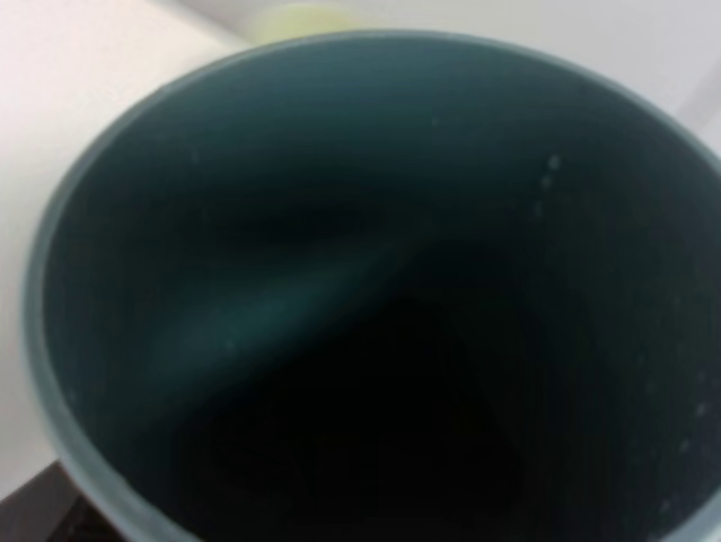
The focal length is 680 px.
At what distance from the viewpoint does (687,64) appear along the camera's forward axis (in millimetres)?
412

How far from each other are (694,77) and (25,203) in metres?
0.388

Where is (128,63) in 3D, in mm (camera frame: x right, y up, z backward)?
(-147, 131, -433)

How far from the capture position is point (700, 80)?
0.414 m

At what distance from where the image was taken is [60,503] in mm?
86

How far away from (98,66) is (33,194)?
10.7 centimetres

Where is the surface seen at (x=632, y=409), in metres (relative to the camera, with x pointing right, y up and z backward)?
(0.044, -0.022, -0.111)

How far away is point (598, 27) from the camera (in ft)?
1.368

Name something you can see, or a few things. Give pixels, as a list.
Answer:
- teal cup [371,317]

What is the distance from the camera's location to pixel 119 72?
0.427 m

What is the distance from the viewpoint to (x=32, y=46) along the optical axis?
417mm

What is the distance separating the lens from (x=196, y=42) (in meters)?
0.464

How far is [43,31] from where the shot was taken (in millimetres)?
424
